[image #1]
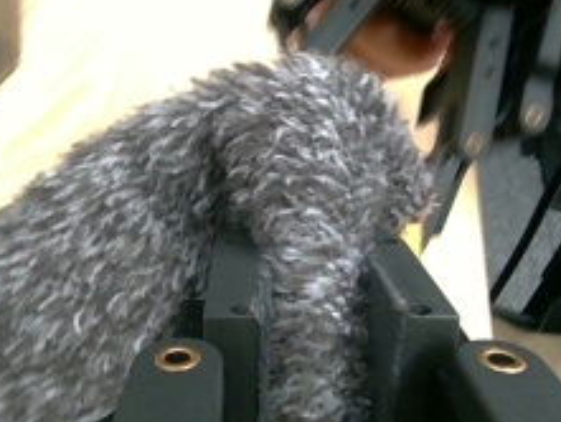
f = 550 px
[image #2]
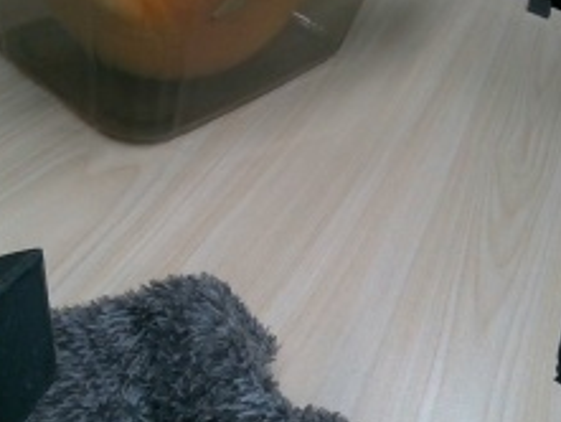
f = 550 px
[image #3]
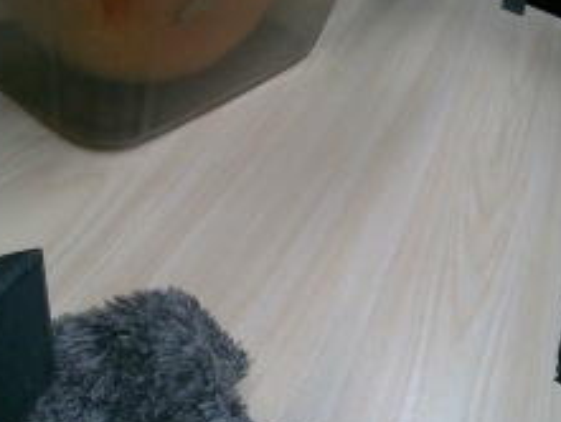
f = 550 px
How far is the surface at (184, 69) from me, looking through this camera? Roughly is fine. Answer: Depth: 10 inches.
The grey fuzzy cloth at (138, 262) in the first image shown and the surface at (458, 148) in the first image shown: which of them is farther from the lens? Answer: I think the surface at (458, 148) in the first image shown.
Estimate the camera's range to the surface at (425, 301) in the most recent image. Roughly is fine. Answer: Depth: 9 inches.
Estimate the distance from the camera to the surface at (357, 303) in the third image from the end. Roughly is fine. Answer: Depth: 4 inches.
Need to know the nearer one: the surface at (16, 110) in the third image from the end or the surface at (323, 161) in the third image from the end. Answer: Going with the surface at (323, 161) in the third image from the end.
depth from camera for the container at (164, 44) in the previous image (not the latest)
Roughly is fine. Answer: About 9 inches.
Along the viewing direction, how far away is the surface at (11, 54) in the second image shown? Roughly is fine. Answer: It's 11 inches away.
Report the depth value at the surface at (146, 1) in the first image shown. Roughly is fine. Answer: I'd say 15 inches.
